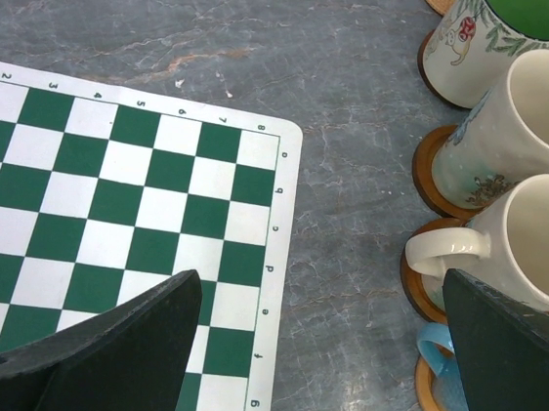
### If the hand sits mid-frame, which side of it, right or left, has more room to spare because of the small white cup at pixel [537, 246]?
left

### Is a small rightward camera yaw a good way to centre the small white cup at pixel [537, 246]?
yes

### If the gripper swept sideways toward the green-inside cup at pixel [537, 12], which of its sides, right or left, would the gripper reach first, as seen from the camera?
left

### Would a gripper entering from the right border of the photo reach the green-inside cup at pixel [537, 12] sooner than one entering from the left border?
yes

